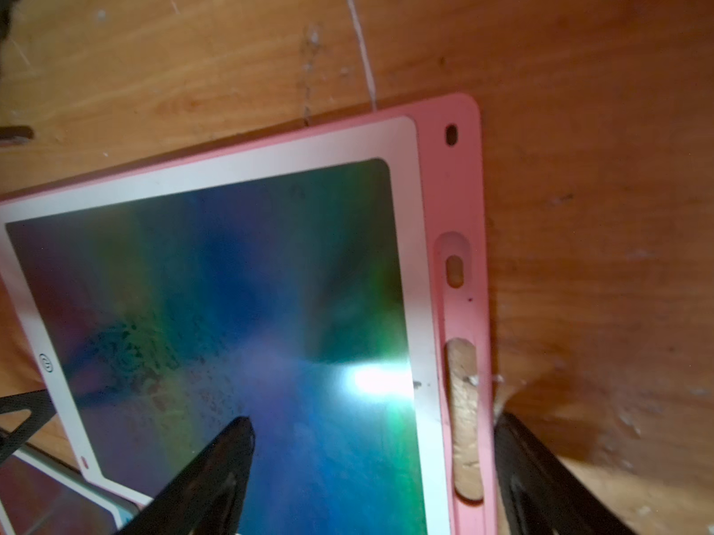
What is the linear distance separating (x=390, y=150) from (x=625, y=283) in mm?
68

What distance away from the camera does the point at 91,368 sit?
0.640 feet

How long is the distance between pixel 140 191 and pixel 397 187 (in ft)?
0.37

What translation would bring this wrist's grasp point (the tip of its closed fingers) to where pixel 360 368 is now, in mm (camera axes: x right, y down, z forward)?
(-5, -15, 13)

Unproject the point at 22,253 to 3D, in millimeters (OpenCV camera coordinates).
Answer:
(-196, -8, 189)

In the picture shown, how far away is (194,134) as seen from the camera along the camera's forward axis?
0.12 metres

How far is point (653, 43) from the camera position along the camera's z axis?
0.06 metres

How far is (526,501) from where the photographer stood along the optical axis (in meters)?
0.08

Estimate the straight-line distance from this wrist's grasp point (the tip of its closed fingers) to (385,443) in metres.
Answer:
0.02

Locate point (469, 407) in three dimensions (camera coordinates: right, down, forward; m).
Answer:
(0.037, 0.043, 0.096)

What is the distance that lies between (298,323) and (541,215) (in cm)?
8.7

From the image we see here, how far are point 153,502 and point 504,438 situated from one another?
0.290ft

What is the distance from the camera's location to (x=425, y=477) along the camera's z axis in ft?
0.36

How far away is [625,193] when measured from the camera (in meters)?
0.07

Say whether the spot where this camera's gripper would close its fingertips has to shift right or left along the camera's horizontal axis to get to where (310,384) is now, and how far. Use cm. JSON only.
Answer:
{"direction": "left", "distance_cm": 2.5}

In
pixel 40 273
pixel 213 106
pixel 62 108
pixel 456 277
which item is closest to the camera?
pixel 456 277

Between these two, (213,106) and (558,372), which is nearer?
(558,372)

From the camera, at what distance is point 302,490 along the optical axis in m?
0.14

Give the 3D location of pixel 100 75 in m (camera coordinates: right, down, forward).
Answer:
(-0.104, -0.073, 0.128)

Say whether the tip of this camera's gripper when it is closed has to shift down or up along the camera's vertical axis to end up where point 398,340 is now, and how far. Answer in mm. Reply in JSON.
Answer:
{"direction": "up", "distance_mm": 27}

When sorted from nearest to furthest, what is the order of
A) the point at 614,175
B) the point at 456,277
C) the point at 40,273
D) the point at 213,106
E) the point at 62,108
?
the point at 614,175, the point at 456,277, the point at 213,106, the point at 62,108, the point at 40,273

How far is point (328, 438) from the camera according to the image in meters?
0.12

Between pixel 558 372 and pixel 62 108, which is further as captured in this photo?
pixel 62 108

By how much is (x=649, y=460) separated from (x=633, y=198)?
67 millimetres

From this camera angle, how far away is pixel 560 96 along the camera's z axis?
0.07 m

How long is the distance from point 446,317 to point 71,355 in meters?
0.24

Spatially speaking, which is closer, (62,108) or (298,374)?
(298,374)
